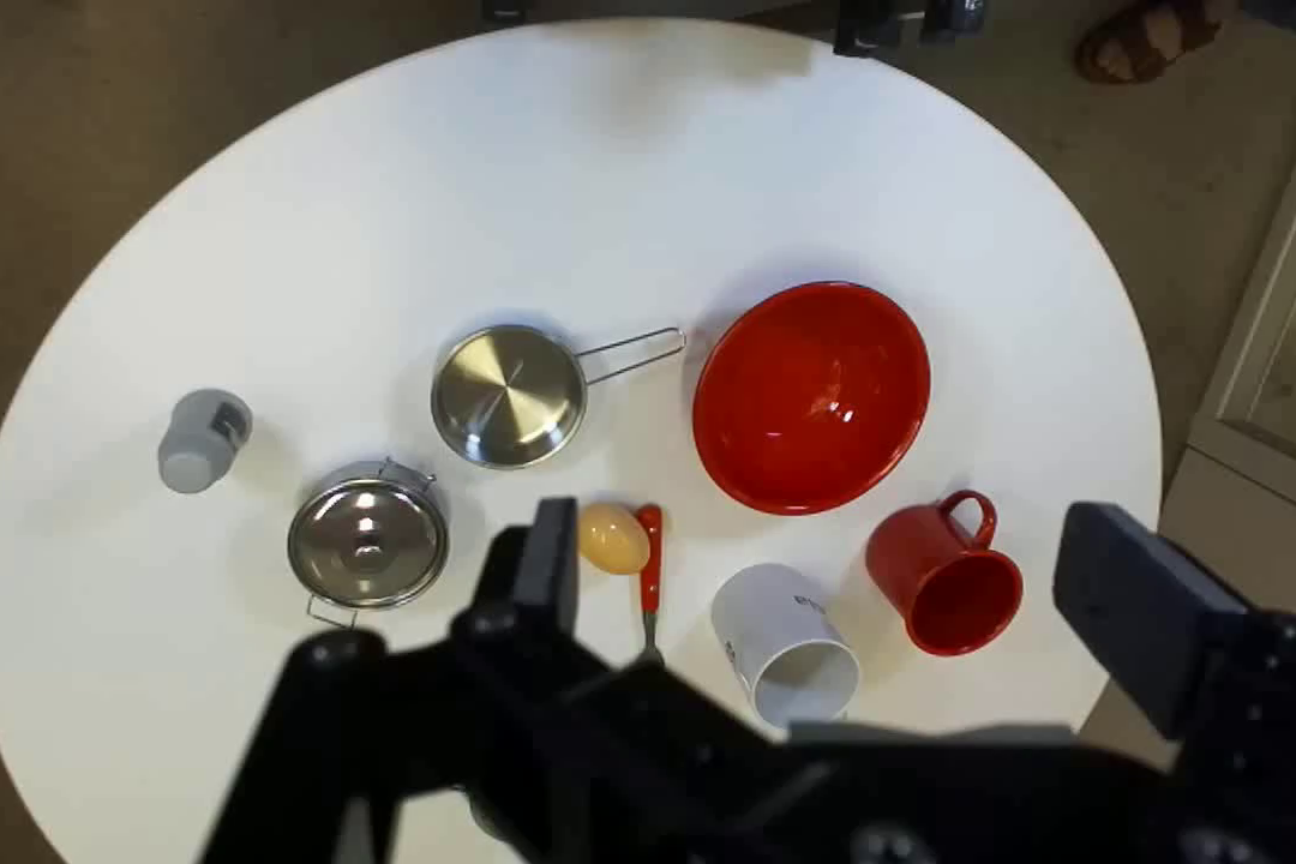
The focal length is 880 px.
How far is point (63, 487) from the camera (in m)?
0.549
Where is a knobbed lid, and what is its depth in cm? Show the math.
Location: (367, 529)
Edges: (305, 585), (431, 501)
Size in the image = sqrt((431 - 305)^2 + (585 - 501)^2) = 151 px
Actual size ≈ 9.7 cm
Depth = focal length * actual size / size in the image = 880 * 9.7 / 151 = 56.5 cm
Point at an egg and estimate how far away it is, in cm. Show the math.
Location: (613, 538)
Edges: (613, 504), (613, 573)
Size in the image = 573 - 504 = 69 px
Actual size ≈ 4.7 cm
Depth = focal length * actual size / size in the image = 880 * 4.7 / 69 = 59.9 cm
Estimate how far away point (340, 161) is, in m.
0.514
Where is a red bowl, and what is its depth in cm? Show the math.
Location: (816, 376)
Edges: (722, 487), (901, 308)
Size in the image = sqrt((901 - 722)^2 + (487 - 308)^2) = 253 px
Actual size ≈ 16.5 cm
Depth = focal length * actual size / size in the image = 880 * 16.5 / 253 = 57.4 cm
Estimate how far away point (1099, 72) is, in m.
1.368
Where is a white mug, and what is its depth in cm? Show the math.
Location: (789, 652)
Edges: (734, 672), (828, 623)
Size in the image = sqrt((828 - 734)^2 + (672 - 623)^2) = 106 px
Actual size ≈ 7.6 cm
Depth = focal length * actual size / size in the image = 880 * 7.6 / 106 = 63.1 cm
